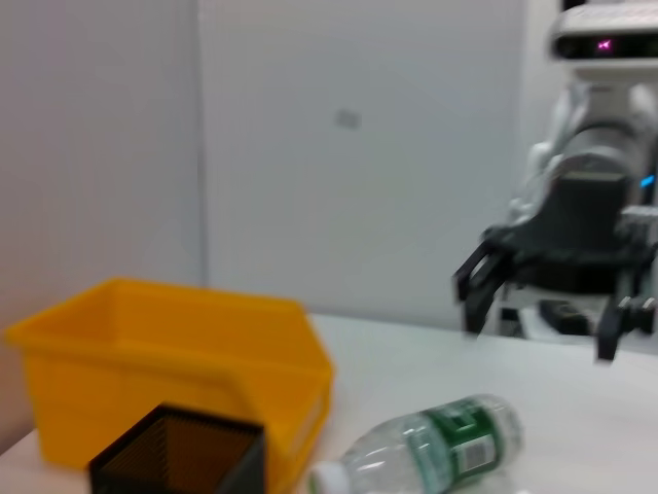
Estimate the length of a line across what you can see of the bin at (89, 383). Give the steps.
Real span ≈ 24.2 cm
Opposite edges: (24, 363), (330, 403)
Span in the image = √((330 − 24)² + (403 − 363)²) = 309 px
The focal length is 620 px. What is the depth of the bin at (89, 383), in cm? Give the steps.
Depth = focal length × real span ÷ span in the image = 620 × 24.2 ÷ 309 = 48.6 cm
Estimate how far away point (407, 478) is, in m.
0.445
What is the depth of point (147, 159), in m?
0.710
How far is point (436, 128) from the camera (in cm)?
77.0
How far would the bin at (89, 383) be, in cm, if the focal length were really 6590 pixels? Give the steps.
Depth = focal length × real span ÷ span in the image = 6590 × 24.2 ÷ 309 = 516.1 cm
